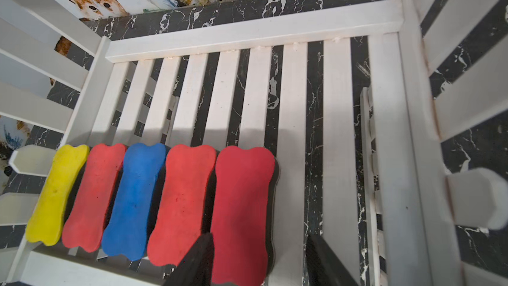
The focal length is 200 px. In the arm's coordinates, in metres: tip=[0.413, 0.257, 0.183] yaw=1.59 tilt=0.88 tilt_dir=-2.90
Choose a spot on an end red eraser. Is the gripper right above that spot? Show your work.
End red eraser: at (242, 211)
Going straight down, the gripper lands at: (268, 241)
Gap right in the image: about -0.015 m
Gap up in the image: about 0.013 m
Image right, in the arm's axes = (cos(yaw), sin(yaw)) = (cos(1.59), sin(1.59)) = (-0.019, 1.000)
Image up, in the arm's axes = (-sin(yaw), cos(yaw)) = (-1.000, -0.019)
Move = gap right * image right + gap up * image up = -0.015 * (-0.019, 1.000) + 0.013 * (-1.000, -0.019) = (-0.013, -0.015) m
Goal = tip + move = (0.413, 0.257) + (-0.013, -0.015) = (0.400, 0.242) m
Distance to move = sqrt((-0.013)^2 + (-0.015)^2) = 0.01985 m
Lined up (within 0.02 m)? 0.01985 < 0.02, so yes
